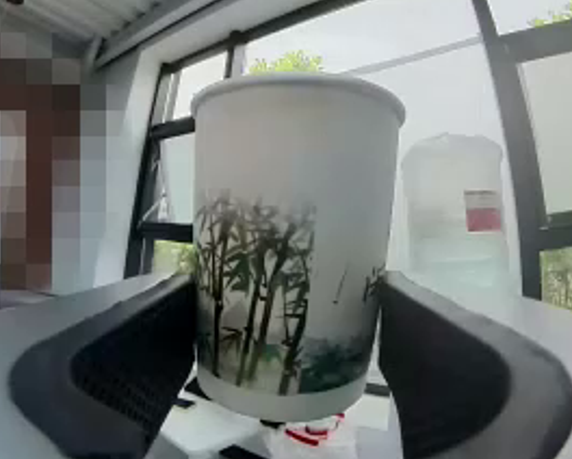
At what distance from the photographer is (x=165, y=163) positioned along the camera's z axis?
2633 millimetres

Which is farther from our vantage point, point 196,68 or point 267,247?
point 196,68

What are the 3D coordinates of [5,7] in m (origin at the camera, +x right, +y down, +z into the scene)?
(-2.708, -1.815, 2.016)

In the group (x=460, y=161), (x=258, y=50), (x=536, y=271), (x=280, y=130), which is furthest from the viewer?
(x=258, y=50)

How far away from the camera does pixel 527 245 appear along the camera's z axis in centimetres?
114.4

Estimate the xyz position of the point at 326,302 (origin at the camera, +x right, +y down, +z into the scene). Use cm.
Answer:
(1.2, 2.1, 10.0)

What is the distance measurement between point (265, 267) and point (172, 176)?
2.66 meters

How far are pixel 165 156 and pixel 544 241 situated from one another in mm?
2606

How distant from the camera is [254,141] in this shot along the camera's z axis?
93 mm

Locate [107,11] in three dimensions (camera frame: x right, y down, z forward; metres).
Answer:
(-1.663, -1.828, 2.267)

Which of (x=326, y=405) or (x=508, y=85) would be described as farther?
(x=508, y=85)

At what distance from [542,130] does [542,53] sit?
36.6 centimetres

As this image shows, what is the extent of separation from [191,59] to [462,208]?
8.481ft

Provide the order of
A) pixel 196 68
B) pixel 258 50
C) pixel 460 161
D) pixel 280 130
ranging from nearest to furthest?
pixel 280 130 < pixel 460 161 < pixel 258 50 < pixel 196 68

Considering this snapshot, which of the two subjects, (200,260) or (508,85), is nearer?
(200,260)

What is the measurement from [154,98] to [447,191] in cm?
267.1

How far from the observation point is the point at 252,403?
0.351 feet

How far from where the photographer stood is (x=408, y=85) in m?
1.51

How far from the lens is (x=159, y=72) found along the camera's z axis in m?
2.65

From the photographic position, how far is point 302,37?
6.277 feet

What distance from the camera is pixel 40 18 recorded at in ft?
7.46

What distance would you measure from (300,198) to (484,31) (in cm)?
168.6

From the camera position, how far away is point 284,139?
91mm
